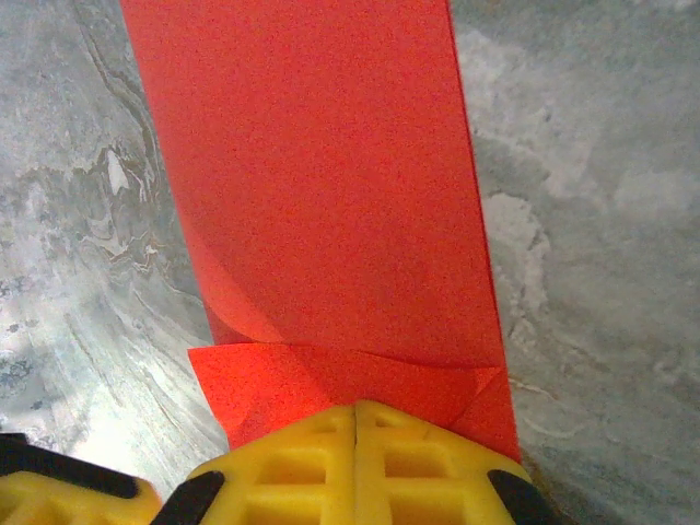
<question>Checking: how far is the paper located at (x=329, y=165) from my camera right now (millimeters)? Answer in JSON.</question>
<answer>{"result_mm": 83}</answer>
<question>Who's farther from the camera here, the surface at (x=348, y=349) or the surface at (x=398, y=443)? Answer in JSON.</question>
<answer>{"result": "surface at (x=348, y=349)"}</answer>
<question>What's the depth of the surface at (x=299, y=179) in this frame (millimeters)? Answer in JSON.</question>
<answer>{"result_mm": 91}</answer>
<question>camera to the surface at (x=471, y=31) distance pls
Measure in millimeters. Answer in JSON.</question>
<answer>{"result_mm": 58}</answer>
<question>The paper located at (x=329, y=165) is how far from the surface at (x=398, y=443) (millimeters)? Answer in JSON.</question>
<answer>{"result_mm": 52}</answer>
<question>Does the surface at (x=142, y=316) appear deeper in the image than the surface at (x=217, y=362)? Answer in JSON.</question>
<answer>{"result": true}</answer>
<question>how far away is the surface at (x=275, y=188) from the camera in this shot
Measure in millimeters. Answer in JSON.</question>
<answer>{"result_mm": 98}</answer>
